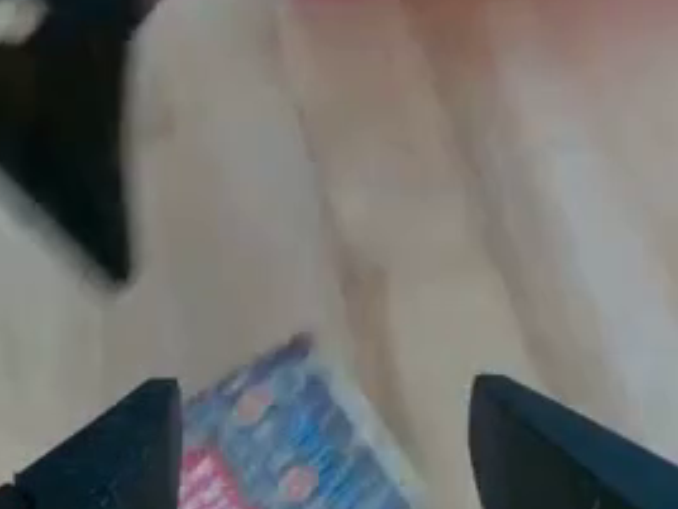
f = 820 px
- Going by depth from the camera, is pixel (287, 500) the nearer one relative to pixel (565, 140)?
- Yes.
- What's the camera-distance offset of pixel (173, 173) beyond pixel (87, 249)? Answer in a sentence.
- Pixel (173, 173) sits 7.6 centimetres further back.
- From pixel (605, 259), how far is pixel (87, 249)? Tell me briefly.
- ~15.3 centimetres
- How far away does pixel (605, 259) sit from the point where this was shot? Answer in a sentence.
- That's 25.7 centimetres.
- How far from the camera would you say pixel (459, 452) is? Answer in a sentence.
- Its depth is about 23.4 centimetres.
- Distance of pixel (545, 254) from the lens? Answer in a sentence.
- That's 25.9 centimetres.
